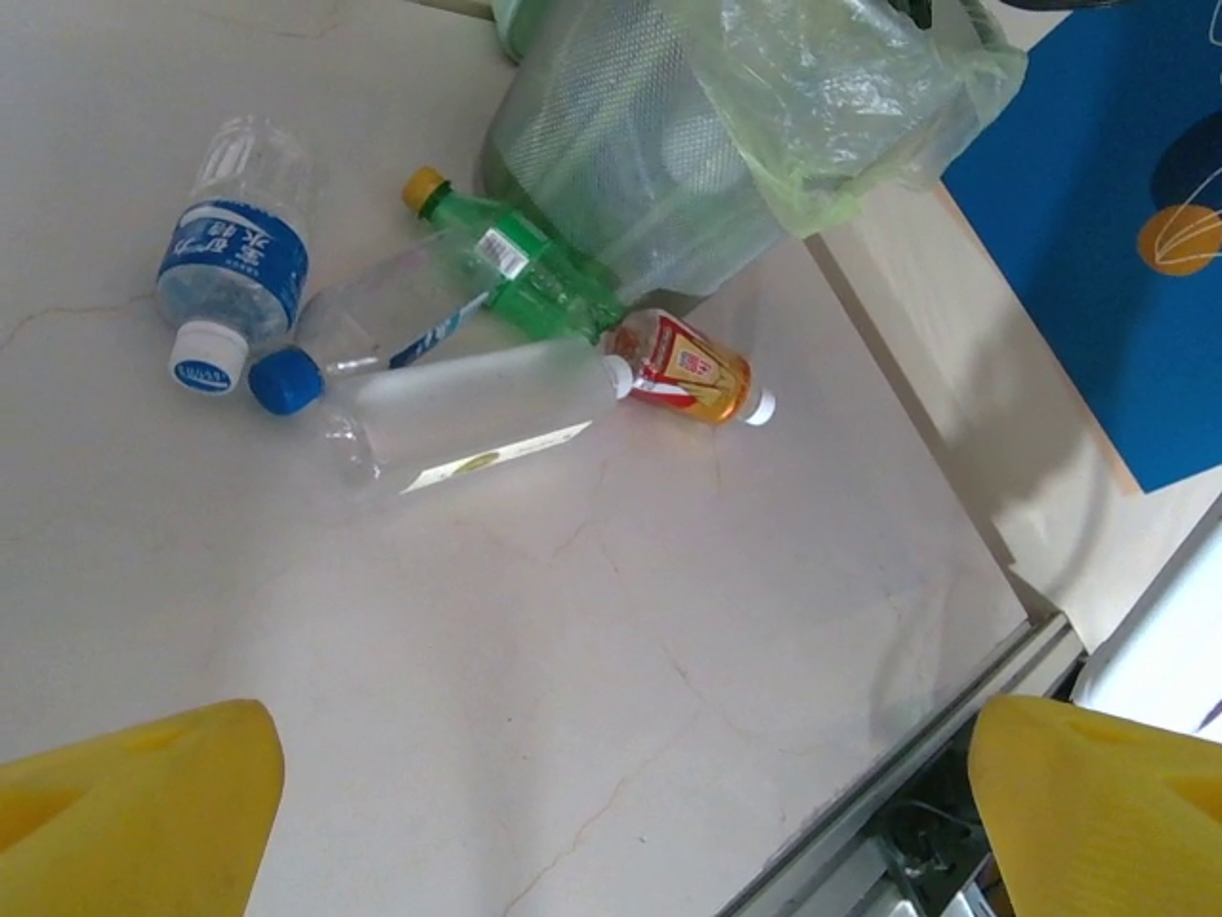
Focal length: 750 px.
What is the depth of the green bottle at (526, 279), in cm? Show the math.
True span ≈ 15.4 cm
Edges: (413, 178), (594, 339)
Span in pixels = √((594 − 413)² + (339 − 178)²) = 242 px
Depth = focal length × true span / span in pixels = 750 × 15.4 / 242 = 47.7 cm
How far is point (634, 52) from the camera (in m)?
0.419
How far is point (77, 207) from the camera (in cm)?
38.4
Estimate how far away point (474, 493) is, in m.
0.438
